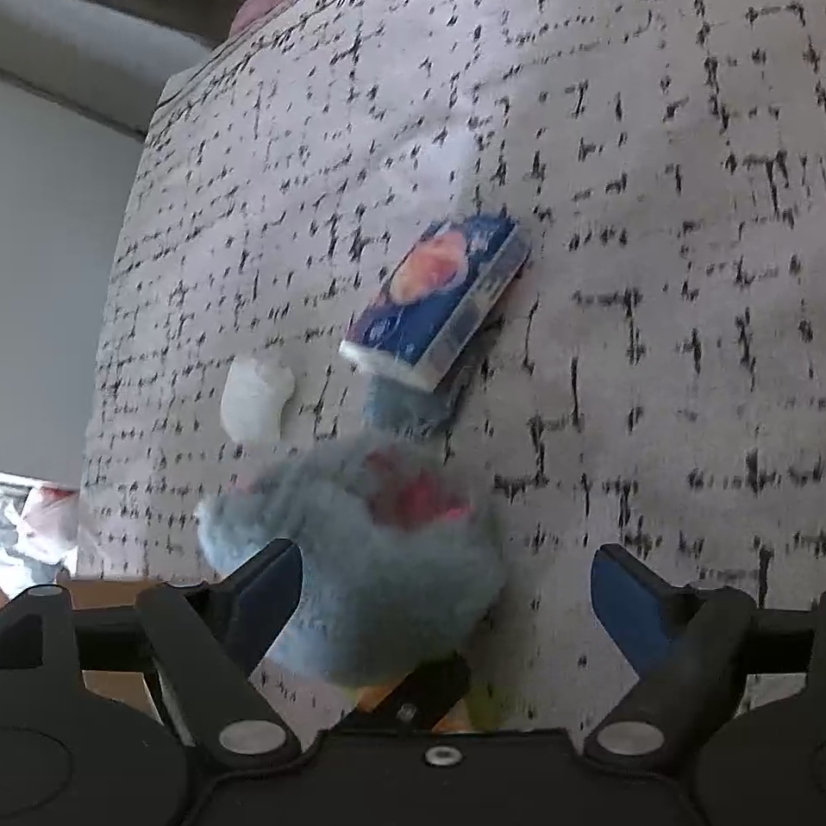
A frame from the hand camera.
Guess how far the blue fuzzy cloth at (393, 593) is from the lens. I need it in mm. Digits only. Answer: 184
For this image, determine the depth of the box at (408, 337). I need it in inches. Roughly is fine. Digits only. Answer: 9
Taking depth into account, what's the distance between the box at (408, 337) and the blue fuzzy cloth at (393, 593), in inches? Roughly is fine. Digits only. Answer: 4
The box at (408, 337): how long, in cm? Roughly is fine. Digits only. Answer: 7
